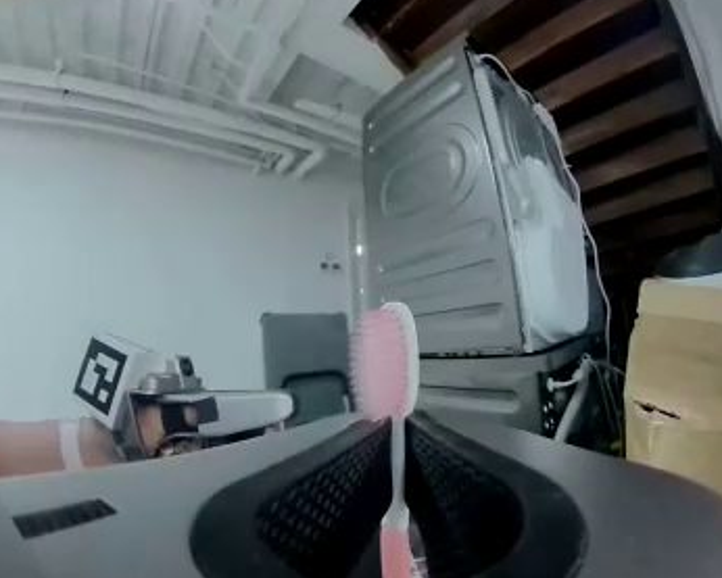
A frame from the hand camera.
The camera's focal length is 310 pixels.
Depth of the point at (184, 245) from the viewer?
1935 mm

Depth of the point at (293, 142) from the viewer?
1986 mm

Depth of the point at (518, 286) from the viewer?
583 mm

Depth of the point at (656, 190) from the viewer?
1261 mm

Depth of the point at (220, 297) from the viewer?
1996 mm

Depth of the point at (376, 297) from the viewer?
936 mm

